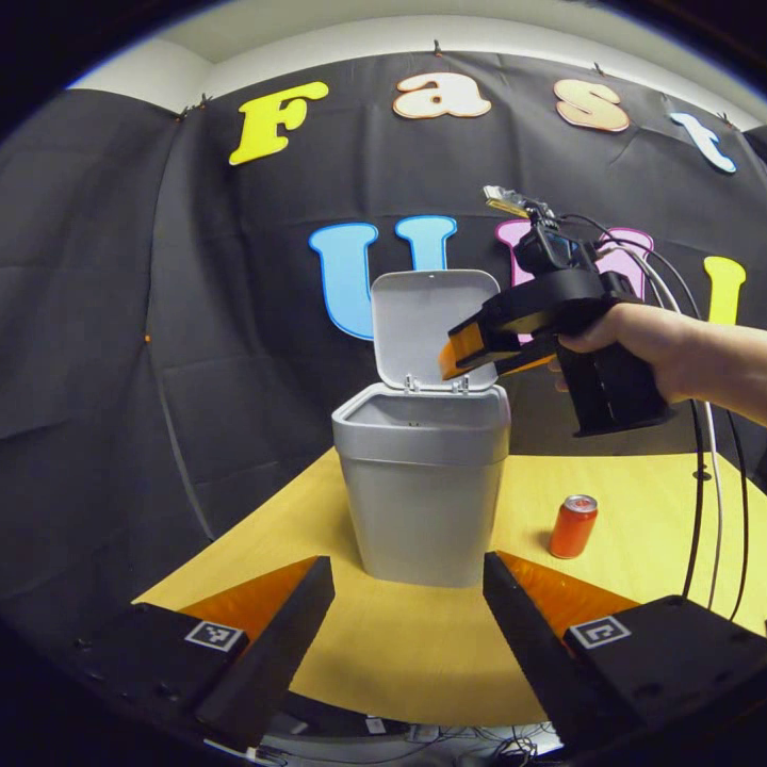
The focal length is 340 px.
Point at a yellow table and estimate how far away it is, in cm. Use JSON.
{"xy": [642, 511], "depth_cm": 53.8}
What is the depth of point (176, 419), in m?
0.745
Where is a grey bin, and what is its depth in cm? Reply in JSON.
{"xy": [424, 501], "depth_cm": 38.2}
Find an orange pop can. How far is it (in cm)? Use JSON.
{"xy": [574, 526], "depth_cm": 44.9}
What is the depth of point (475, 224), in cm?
63.4
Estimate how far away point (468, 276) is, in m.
0.461
